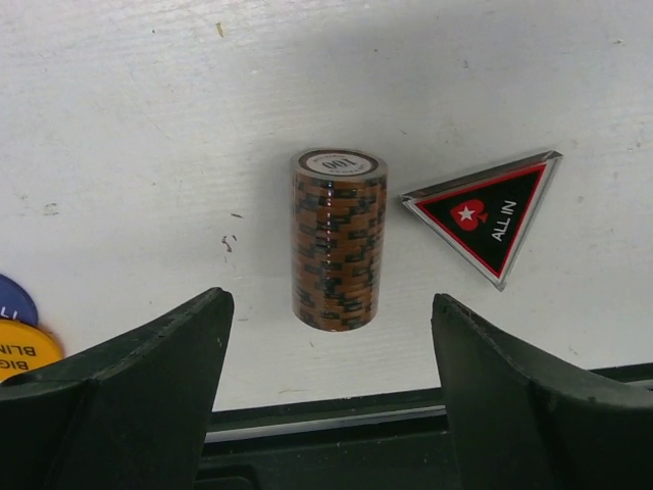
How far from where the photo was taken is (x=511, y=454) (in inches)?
2.87

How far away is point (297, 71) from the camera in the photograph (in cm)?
18.1

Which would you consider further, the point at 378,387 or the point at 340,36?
the point at 378,387

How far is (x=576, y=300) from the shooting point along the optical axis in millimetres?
224

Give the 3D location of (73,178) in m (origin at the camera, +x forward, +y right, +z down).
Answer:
(0.204, -0.114, -0.030)

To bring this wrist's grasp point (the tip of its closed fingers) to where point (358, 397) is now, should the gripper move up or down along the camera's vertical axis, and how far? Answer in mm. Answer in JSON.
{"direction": "down", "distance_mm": 72}

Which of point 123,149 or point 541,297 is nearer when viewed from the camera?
point 123,149

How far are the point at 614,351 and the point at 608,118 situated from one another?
0.434ft

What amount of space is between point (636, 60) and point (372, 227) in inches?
5.00

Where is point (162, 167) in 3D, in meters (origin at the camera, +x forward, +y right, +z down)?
(0.201, -0.073, -0.034)

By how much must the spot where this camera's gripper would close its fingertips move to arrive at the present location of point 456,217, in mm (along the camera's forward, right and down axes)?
(50, 58, -31)

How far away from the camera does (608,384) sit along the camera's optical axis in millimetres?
74

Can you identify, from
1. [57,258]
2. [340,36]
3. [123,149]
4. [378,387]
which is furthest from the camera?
[378,387]

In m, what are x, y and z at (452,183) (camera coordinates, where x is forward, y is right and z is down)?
(0.196, 0.057, -0.028)

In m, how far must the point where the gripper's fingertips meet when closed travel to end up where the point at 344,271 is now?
0.029

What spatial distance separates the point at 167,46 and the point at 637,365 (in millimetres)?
291

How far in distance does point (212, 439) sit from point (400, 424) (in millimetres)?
119

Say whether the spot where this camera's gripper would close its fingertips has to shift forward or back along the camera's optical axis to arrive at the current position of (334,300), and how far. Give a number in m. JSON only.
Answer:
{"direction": "forward", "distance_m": 0.034}

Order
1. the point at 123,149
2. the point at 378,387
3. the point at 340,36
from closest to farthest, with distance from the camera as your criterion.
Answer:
the point at 340,36, the point at 123,149, the point at 378,387

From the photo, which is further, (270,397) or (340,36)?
(270,397)

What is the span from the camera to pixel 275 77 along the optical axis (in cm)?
18.2

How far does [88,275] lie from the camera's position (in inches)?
8.93

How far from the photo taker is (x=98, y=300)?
23.4 cm

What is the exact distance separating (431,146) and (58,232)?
0.180 metres

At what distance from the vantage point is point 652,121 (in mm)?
184

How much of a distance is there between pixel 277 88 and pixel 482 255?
11.9 centimetres

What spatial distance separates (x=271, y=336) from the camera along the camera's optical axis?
9.47 inches
